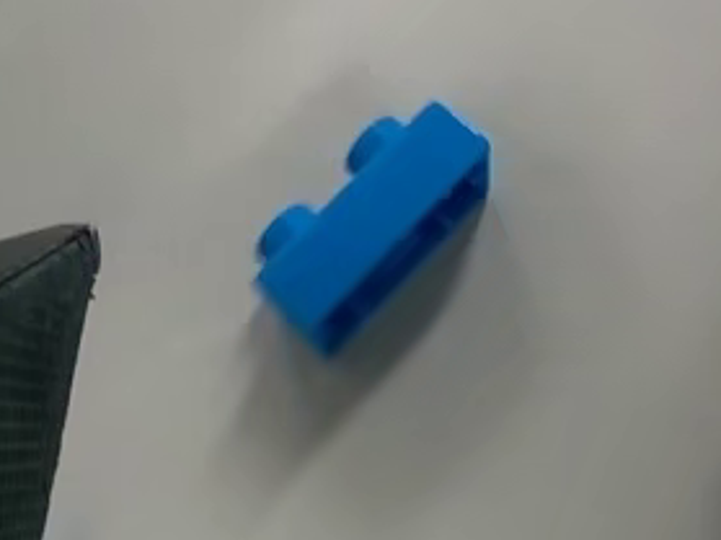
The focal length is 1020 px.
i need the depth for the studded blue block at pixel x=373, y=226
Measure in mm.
Close to 128 mm.
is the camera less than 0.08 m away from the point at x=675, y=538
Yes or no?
No.
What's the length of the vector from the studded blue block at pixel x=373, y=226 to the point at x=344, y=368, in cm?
I get 2.0 cm.
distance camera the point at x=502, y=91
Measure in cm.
About 14.3 cm from the camera.
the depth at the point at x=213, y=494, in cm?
I'd estimate 13.1 cm.
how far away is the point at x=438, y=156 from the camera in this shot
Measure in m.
Roughly 0.130 m from the viewpoint.
